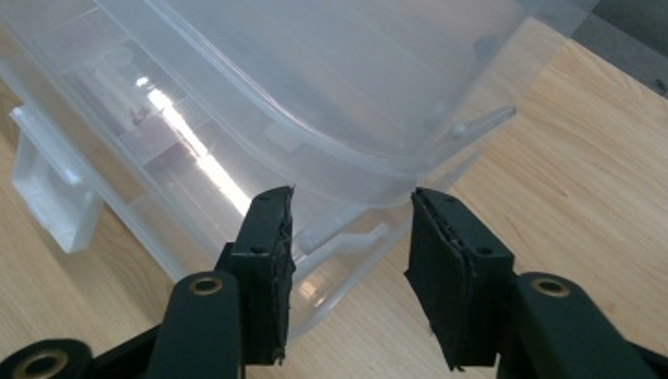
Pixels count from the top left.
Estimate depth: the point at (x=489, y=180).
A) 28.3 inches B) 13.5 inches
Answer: B
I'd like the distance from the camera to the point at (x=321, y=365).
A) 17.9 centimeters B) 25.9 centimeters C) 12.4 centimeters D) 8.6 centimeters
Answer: B
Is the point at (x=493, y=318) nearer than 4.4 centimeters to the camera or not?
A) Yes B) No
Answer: B
